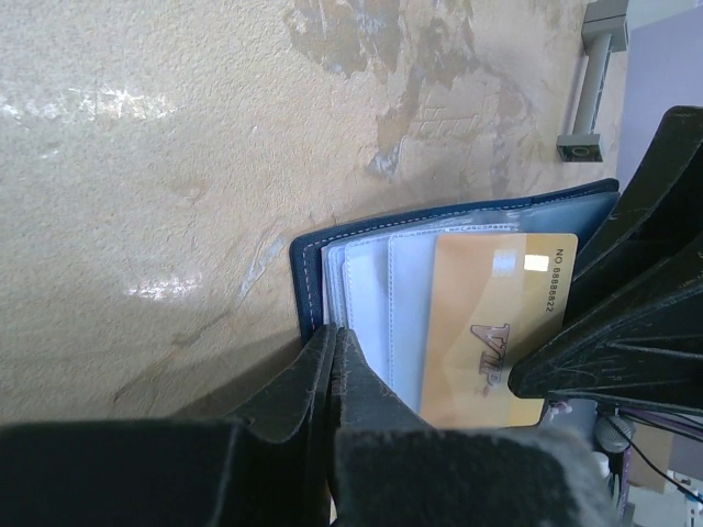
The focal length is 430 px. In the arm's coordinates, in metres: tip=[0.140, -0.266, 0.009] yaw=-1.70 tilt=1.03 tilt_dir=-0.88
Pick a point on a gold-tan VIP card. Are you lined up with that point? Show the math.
Gold-tan VIP card: at (499, 284)
Spot straight below the gripper: (320, 333)
Error right in the picture: about 0.047 m
Error up in the picture: about 0.017 m
Picture right, in the arm's axes = (cos(yaw), sin(yaw)) = (cos(-1.70), sin(-1.70)) = (-0.129, -0.992)
Picture up, in the arm's axes = (-sin(yaw), cos(yaw)) = (0.992, -0.129)
Move = error right * picture right + error up * picture up = 0.047 * (-0.129, -0.992) + 0.017 * (0.992, -0.129) = (0.011, -0.049) m
New position = tip + move = (0.140, -0.266) + (0.011, -0.049) = (0.151, -0.315) m
Distance to move = sqrt(0.011^2 + (-0.049)^2) = 0.050 m
Lined up (within 0.02 m)? 0.050 >= 0.02, so no
